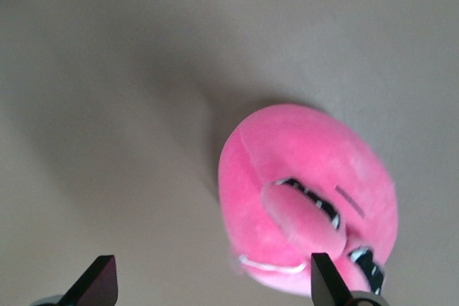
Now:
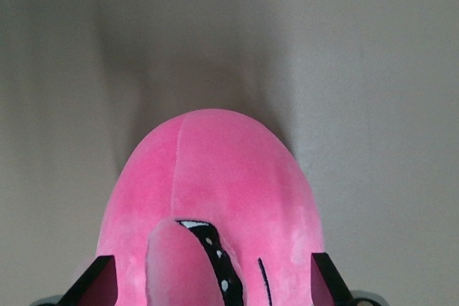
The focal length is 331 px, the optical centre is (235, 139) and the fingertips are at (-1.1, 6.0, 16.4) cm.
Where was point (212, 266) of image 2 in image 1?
[304, 195]
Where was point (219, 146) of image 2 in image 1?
[272, 132]
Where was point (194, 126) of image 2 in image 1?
[248, 129]
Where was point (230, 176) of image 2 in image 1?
[288, 146]
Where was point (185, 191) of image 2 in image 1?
[266, 169]
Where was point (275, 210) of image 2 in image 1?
[329, 151]
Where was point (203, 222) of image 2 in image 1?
[287, 178]
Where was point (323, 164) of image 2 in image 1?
[353, 108]
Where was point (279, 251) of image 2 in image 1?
[347, 176]
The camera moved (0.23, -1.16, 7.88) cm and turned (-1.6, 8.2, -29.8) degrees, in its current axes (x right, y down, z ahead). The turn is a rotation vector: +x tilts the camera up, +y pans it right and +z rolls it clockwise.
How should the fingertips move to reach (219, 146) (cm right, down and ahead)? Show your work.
Same point in image 1: (272, 132)
Lens distortion: small
Without the rotation = (272, 132) rotated by (1.6, -8.2, 29.8) degrees = (228, 130)
Shift in y = 130 - 146 = -16 px
Pixels from centre = 130 - 139 = -9 px
Depth = (focal length * move down - pixels from centre * move ahead) / shift = (331 * (-1.16) - (-9) * 7.88) / (-16) = (-383.96 - (-70.92)) / (-16) = -313.04 / (-16) = 19.6 cm
Right of the camera = (x - centre x) * depth / focal length = (219 - 235) * 19.6 / 331 = -0.9 cm
Down from the camera = (y - centre y) * depth / focal length = (146 - 139) * 19.6 / 331 = 0.4 cm
Offset = (right, down, depth) - fingertips = (-0.9, 0.4, 19.6) - (-1.1, 6.0, 16.4) = (0.2, -5.6, 3.2) cm
Between the fingers? no
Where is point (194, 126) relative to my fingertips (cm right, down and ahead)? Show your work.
Same point in image 1: (248, 129)
Lens distortion: small
Without the rotation = (248, 129) rotated by (1.6, -8.2, 29.8) degrees = (208, 116)
Shift in x = 208 - 194 = 14 px
Pixels from centre = 208 - 235 = -27 px
Depth = (focal length * move right - pixels from centre * move ahead) / shift = (331 * 0.23 - (-27) * 7.88) / 14 = (76.13 - (-212.76)) / 14 = 288.89 / 14 = 20.6 cm
Right of the camera = (x - centre x) * depth / focal length = (194 - 235) * 20.6 / 331 = -2.6 cm
Down from the camera = (y - centre y) * depth / focal length = (126 - 139) * 20.6 / 331 = -0.8 cm
Offset = (right, down, depth) - fingertips = (-2.6, -0.8, 20.6) - (-1.1, 6.0, 16.4) = (-1.5, -6.8, 4.2) cm
Between the fingers? no
